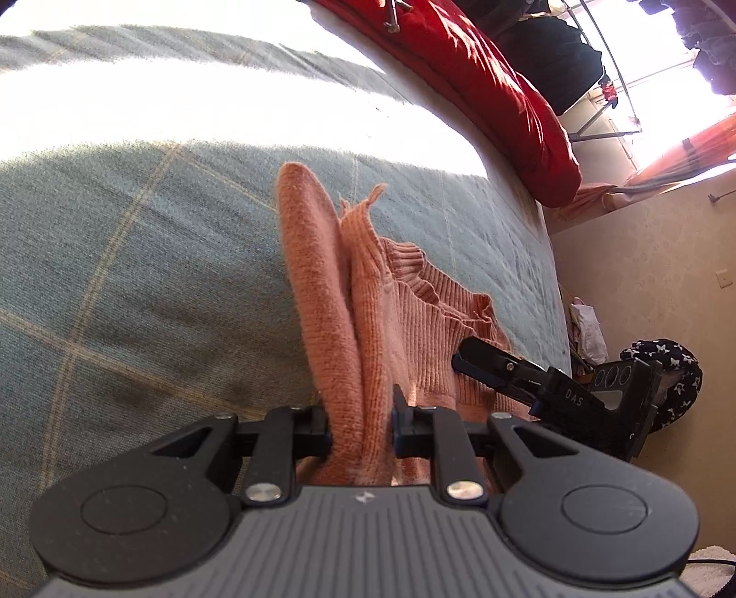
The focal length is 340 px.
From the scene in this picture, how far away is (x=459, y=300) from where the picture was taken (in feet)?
1.104

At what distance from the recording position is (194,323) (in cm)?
15.8

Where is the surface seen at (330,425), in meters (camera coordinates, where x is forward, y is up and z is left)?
(0.104, -0.037, 0.011)

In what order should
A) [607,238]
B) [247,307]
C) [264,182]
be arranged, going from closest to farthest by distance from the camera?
[247,307], [264,182], [607,238]

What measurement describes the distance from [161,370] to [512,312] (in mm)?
435

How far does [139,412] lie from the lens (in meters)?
0.125

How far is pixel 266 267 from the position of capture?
0.198 metres

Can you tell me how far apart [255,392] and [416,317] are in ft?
0.479

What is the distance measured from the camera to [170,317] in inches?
5.88

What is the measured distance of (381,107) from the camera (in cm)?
37.1

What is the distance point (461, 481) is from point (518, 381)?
0.766ft

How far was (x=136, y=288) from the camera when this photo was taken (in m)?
0.139

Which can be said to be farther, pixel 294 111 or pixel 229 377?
pixel 294 111

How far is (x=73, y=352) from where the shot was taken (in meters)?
0.109

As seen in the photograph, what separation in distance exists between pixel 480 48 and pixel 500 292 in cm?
58.5

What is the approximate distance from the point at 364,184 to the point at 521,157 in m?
0.679

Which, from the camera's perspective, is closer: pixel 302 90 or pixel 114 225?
pixel 114 225

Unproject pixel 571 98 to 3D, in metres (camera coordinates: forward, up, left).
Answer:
(1.256, 1.079, -1.053)

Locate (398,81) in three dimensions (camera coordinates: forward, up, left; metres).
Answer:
(0.441, 0.354, -0.051)

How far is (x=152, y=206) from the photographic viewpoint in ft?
0.503

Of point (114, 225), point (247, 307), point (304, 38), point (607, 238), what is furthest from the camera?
point (607, 238)

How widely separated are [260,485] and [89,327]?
120mm

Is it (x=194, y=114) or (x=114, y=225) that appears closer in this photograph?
(x=114, y=225)
